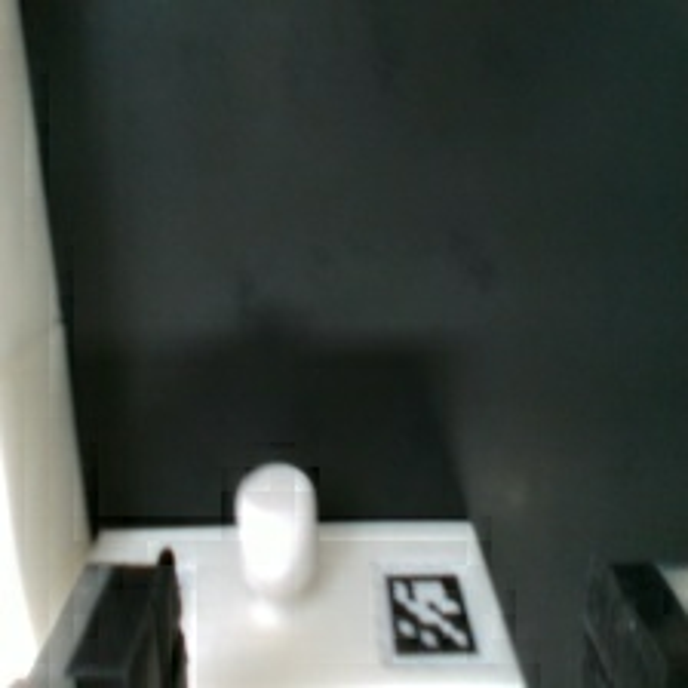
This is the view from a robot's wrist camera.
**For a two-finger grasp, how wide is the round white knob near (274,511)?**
1.8 centimeters

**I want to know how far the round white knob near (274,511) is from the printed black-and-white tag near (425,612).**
4.2 centimeters

